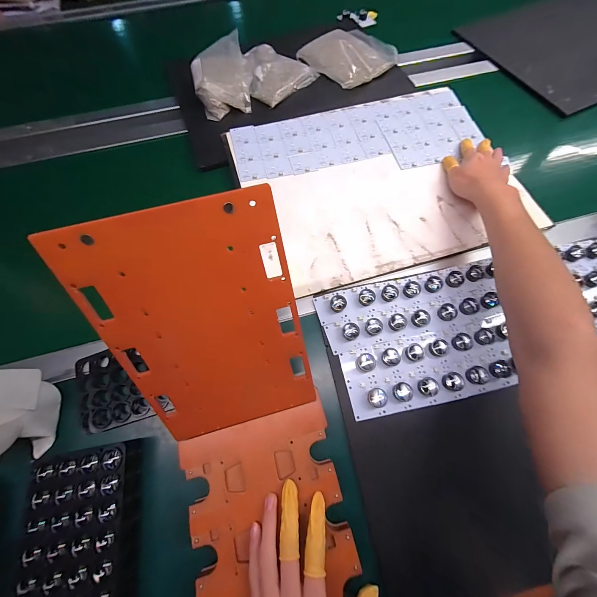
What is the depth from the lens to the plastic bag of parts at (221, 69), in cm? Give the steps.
Opposite edges: (225, 35), (250, 113)
Real size parallel to the image plane ≈ 16.9 cm
Apparent size = √((250 − 225)² + (113 − 35)²) = 82 px
Focal length ≈ 260 px
Distance = focal length × real size / apparent size = 260 × 16.9 / 82 = 53.6 cm
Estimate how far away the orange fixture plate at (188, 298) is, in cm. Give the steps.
Opposite edges: (33, 248), (273, 195)
Real size parallel to the image plane ≈ 22.0 cm
Apparent size = √((273 − 33)² + (248 − 195)²) = 246 px
Distance = focal length × real size / apparent size = 260 × 22.0 / 246 = 23.3 cm
